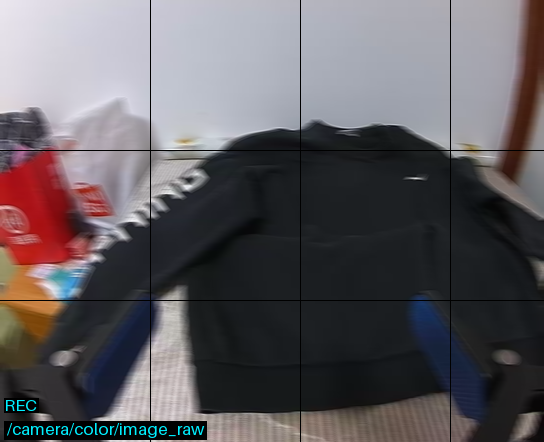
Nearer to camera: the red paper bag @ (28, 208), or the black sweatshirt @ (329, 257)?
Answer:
the black sweatshirt
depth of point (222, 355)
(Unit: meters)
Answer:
0.272 metres
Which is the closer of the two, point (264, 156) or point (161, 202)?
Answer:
point (161, 202)
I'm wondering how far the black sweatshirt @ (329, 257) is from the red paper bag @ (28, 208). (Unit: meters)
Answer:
0.628 metres
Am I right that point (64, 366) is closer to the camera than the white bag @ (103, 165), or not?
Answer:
yep
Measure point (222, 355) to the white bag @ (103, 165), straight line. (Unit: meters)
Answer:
0.493 metres
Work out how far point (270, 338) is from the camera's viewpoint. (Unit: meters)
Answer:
0.286 metres
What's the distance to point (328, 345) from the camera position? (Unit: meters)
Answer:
0.274 metres
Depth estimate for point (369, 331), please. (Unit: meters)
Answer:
0.283 metres
